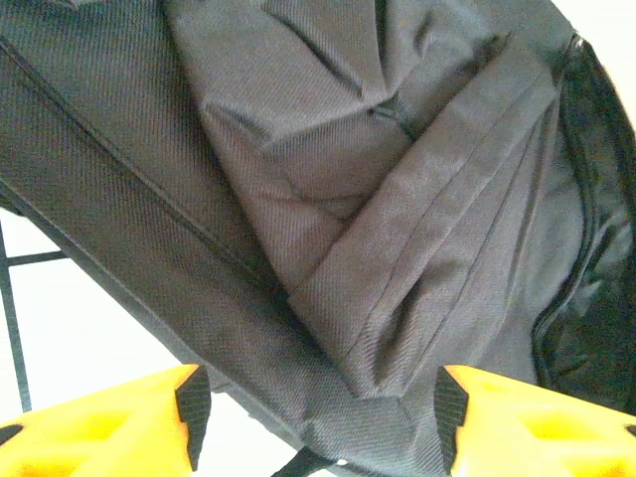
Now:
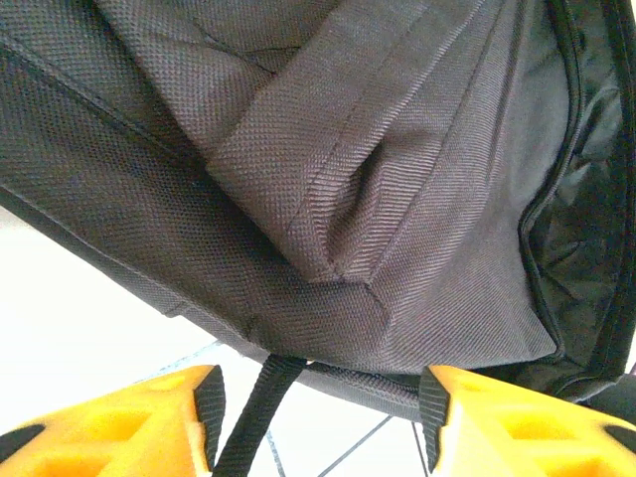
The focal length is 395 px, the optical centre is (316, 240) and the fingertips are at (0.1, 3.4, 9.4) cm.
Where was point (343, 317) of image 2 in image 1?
[377, 427]
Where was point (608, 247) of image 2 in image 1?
[617, 363]
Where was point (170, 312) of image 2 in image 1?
[217, 389]
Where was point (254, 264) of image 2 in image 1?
[313, 377]
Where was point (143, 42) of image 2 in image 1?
[254, 201]
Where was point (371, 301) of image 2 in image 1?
[401, 413]
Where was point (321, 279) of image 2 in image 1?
[366, 397]
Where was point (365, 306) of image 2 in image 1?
[395, 418]
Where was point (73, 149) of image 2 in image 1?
[190, 273]
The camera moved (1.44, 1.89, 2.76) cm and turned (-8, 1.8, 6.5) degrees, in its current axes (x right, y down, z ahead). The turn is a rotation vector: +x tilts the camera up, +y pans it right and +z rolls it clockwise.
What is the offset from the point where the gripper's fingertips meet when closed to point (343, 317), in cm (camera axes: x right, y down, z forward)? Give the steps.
Match in image 1: (377, 427)
Lens distortion: small
With the camera's turn undone = (377, 427) rotated by (8, -1.8, -6.5) degrees = (378, 356)
Disparity in y = 356 - 317 = 39 px
Pixels from centre = 356 - 240 = 116 px
Depth = (focal length * move down - pixels from centre * move ahead) / disparity = (395 * 1.89 - 116 * 2.76) / 39 = (746.55 - 320.16) / 39 = 426.39 / 39 = 10.9 cm
Right of the camera = (x - centre x) * depth / focal length = (343 - 316) * 10.9 / 395 = 0.7 cm
Down from the camera = (y - centre y) * depth / focal length = (317 - 240) * 10.9 / 395 = 2.1 cm
Offset = (right, down, depth) - fingertips = (0.7, 2.1, 10.9) - (0.1, 3.4, 9.4) = (0.6, -1.3, 1.5) cm
Between the fingers? no
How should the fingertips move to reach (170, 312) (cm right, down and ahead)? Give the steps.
Match in image 1: (217, 389)
Lens distortion: small
With the camera's turn undone = (217, 389) rotated by (8, -1.8, -6.5) degrees = (222, 340)
Disparity in x = 222 - 170 = 52 px
Pixels from centre = 222 - 316 = -94 px
Depth = (focal length * move right - pixels from centre * move ahead) / disparity = (395 * 1.44 - (-94) * 2.76) / 52 = (568.8 - (-259.44)) / 52 = 828.24 / 52 = 15.9 cm
Right of the camera = (x - centre x) * depth / focal length = (170 - 316) * 15.9 / 395 = -5.9 cm
Down from the camera = (y - centre y) * depth / focal length = (312 - 240) * 15.9 / 395 = 2.9 cm
Offset = (right, down, depth) - fingertips = (-5.9, 2.9, 15.9) - (0.1, 3.4, 9.4) = (-6.0, -0.5, 6.5) cm
Between the fingers? no
